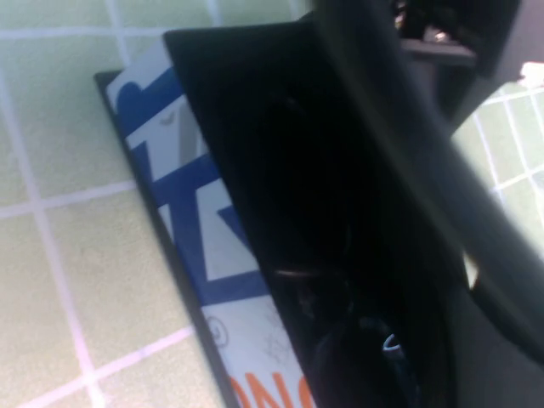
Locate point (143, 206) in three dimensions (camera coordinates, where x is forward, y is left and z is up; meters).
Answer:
(0.156, 0.038, 0.002)

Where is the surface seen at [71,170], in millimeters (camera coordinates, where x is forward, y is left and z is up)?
(145, 56, 13)

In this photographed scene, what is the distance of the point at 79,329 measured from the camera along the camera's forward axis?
0.138 meters

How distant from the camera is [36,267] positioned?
135 millimetres

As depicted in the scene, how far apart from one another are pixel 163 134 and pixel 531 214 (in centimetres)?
25.3

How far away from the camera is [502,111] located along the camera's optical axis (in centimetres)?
31.6

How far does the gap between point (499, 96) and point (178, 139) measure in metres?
0.245

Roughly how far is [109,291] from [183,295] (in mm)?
23

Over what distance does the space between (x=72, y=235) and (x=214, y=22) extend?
9.4 cm

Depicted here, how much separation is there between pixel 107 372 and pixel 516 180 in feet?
0.858

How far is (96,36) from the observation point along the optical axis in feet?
0.519

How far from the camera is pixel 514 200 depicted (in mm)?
302

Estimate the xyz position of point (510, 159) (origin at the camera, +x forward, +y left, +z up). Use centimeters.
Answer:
(31.0, -14.3, 3.3)

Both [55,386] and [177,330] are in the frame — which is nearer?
[55,386]

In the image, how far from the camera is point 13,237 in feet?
0.436

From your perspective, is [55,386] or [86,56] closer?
[55,386]

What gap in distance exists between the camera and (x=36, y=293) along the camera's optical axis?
0.133 meters

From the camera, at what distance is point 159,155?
14.8 cm

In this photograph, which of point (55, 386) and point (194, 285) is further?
point (194, 285)

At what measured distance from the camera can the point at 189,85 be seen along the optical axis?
13.5 centimetres
